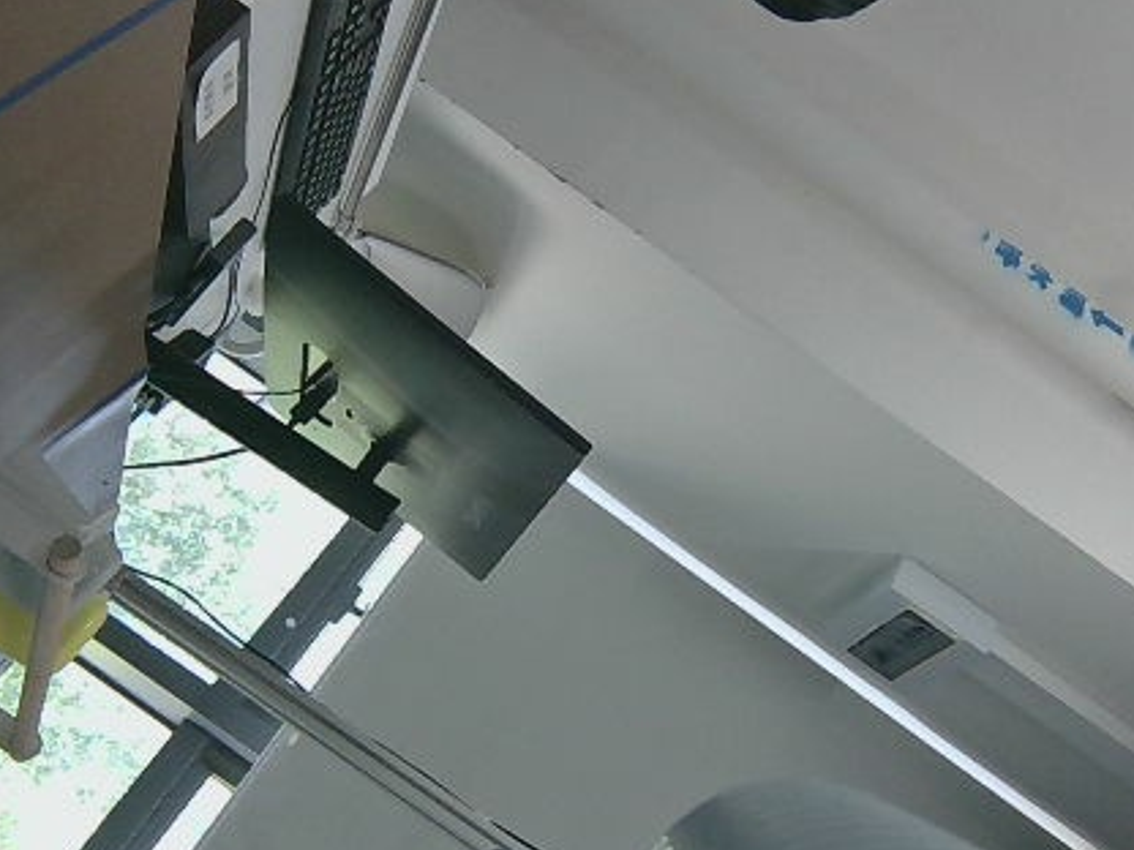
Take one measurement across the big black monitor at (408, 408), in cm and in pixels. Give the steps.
Real span ≈ 31.3 cm
Edge pixels: (265, 290), (536, 514)
Span in the image = √((536 - 265)² + (514 - 290)²) = 352 px
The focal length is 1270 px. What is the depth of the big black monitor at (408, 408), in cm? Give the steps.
Distance = focal length · real span / span in the image = 1270 · 31.3 / 352 = 112.9 cm
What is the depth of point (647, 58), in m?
2.52
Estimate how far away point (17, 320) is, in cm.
79.7
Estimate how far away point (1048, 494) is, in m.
2.38
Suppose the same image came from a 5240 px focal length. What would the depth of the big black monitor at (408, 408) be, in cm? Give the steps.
Distance = focal length · real span / span in the image = 5240 · 31.3 / 352 = 465.9 cm
